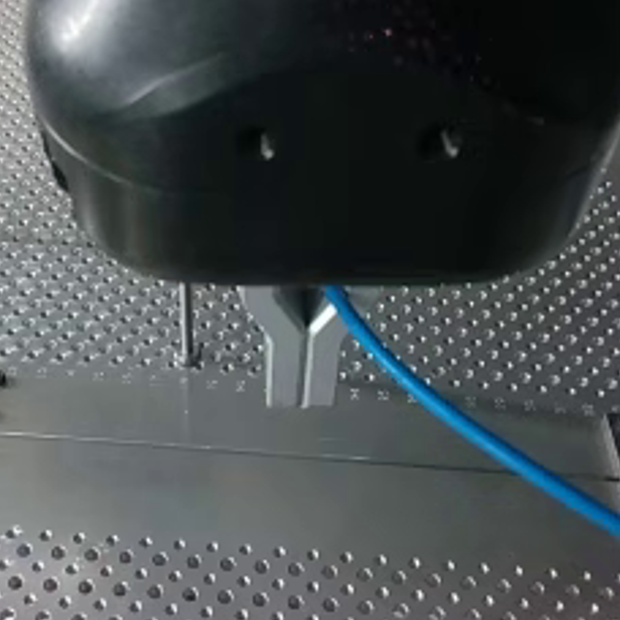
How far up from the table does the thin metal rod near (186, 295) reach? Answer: ~5.9 cm
